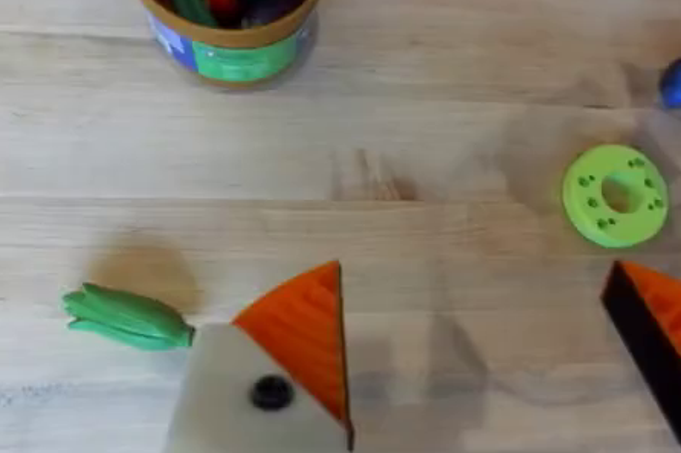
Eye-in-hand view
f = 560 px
Between the bucket and the green disc, the one closer to the camera is the bucket.
The real-world width of the green disc is close to 0.090 m.
